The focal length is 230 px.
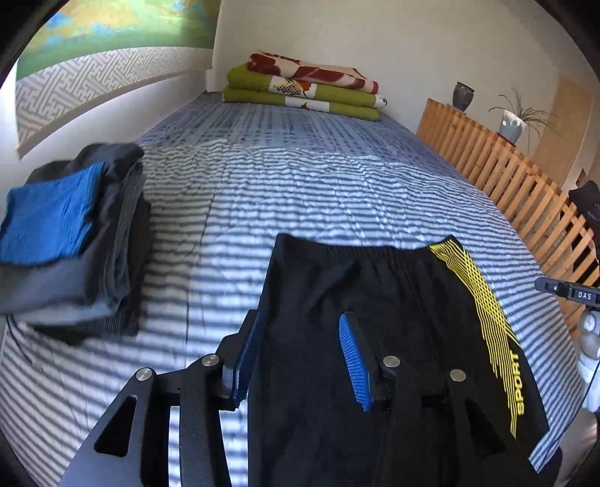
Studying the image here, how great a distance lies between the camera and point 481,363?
245 mm

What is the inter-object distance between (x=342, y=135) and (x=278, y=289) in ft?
2.470

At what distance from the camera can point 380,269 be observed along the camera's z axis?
0.335 meters

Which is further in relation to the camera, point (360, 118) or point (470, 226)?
point (360, 118)

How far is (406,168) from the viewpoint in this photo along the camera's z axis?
64.3 centimetres

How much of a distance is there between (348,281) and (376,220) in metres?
0.178

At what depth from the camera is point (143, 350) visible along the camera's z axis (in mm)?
206

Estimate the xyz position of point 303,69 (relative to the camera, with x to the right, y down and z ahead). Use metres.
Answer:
(0.009, -0.980, 0.923)

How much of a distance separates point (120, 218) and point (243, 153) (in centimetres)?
39.5

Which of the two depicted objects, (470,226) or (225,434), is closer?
(225,434)

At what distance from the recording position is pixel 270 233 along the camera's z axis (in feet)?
1.185

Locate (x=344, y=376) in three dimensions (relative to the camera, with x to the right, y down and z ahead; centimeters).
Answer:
(4.8, 13.5, 22.9)

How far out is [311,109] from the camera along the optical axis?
3.519ft

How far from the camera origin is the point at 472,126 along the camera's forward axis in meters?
0.743

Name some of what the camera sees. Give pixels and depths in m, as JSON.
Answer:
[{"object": "striped bed", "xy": [319, 187], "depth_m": 0.476}, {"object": "black pants", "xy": [375, 300], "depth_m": 0.298}]

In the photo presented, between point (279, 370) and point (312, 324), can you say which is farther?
point (312, 324)

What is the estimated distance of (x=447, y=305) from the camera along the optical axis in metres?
0.309

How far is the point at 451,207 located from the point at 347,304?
48.6cm
